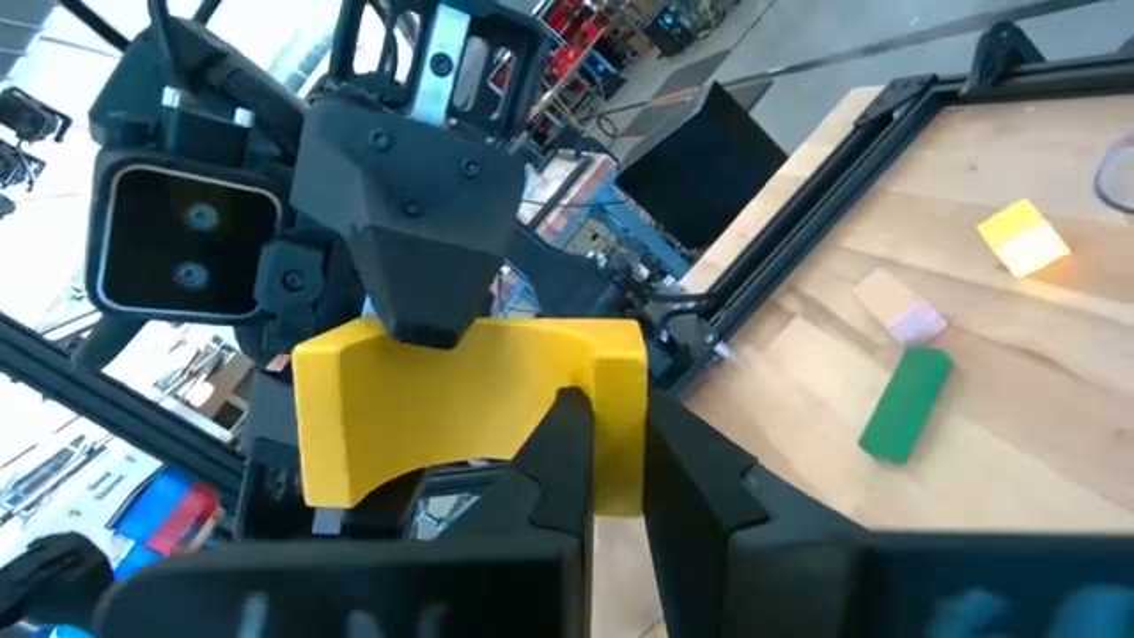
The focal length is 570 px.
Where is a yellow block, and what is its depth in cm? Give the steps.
Location: (1021, 238)
Edge pixels: (1001, 210), (1043, 267)
Apparent size = √((1043 − 1001)² + (267 − 210)²) = 71 px
True size ≈ 4.2 cm
Distance from the camera = focal length × true size ÷ apparent size = 570 × 4.2 ÷ 71 = 33.7 cm
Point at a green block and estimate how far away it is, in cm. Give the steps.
Location: (904, 410)
Edge pixels: (879, 457), (933, 350)
Apparent size = √((933 − 879)² + (457 − 350)²) = 120 px
True size ≈ 7.7 cm
Distance from the camera = focal length × true size ÷ apparent size = 570 × 7.7 ÷ 120 = 36.6 cm
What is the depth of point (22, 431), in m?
4.089
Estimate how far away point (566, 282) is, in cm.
56.2
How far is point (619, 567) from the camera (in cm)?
47.6
